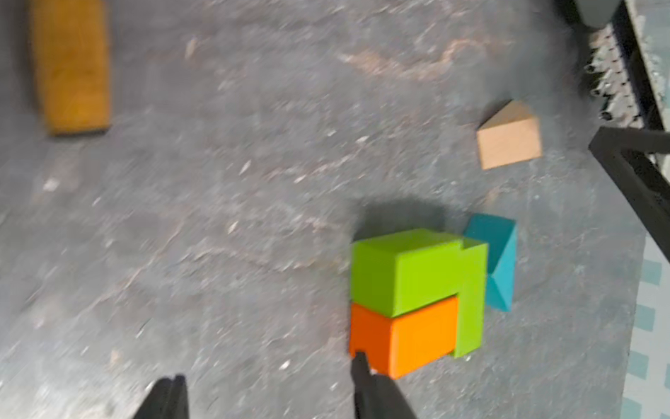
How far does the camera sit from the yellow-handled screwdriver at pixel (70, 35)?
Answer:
12.6 cm
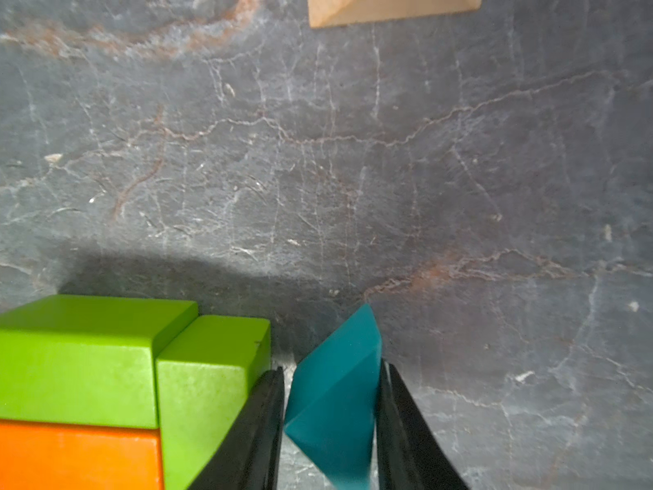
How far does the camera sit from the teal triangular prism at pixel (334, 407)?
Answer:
8.8 cm
